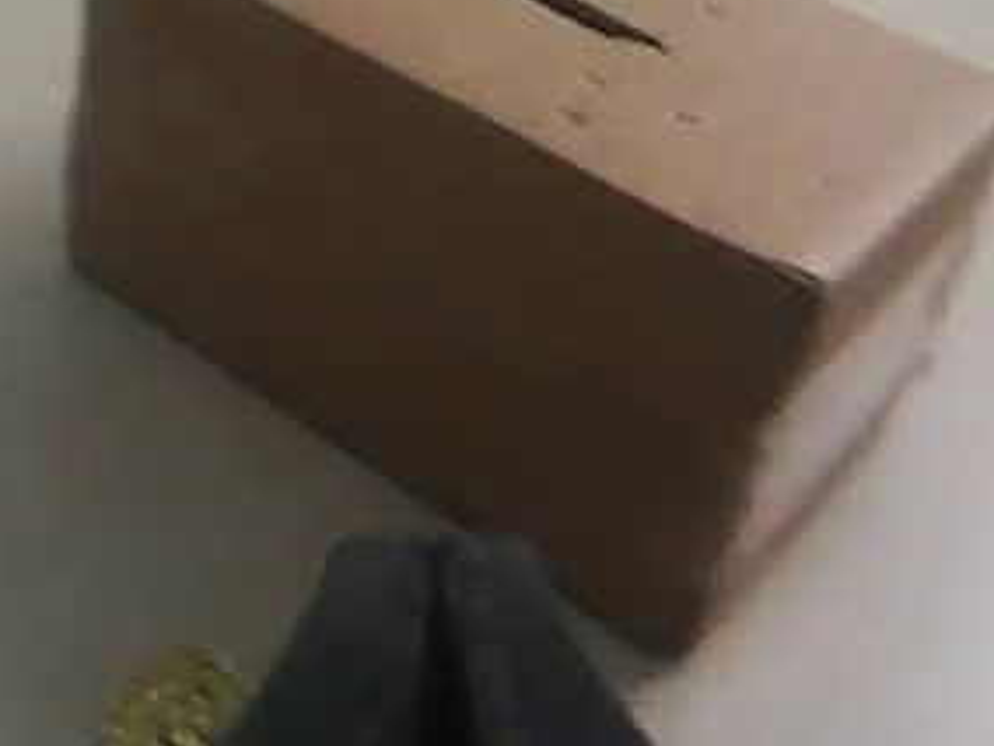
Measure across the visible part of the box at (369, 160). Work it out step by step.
True size ~ 22.2 cm
Edge pixels: (85, 34), (894, 394)
Apparent size = sqrt((894 - 85)**2 + (394 - 34)**2) = 885 px
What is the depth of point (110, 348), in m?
0.446
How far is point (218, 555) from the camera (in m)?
0.392
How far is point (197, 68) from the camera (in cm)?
40.6
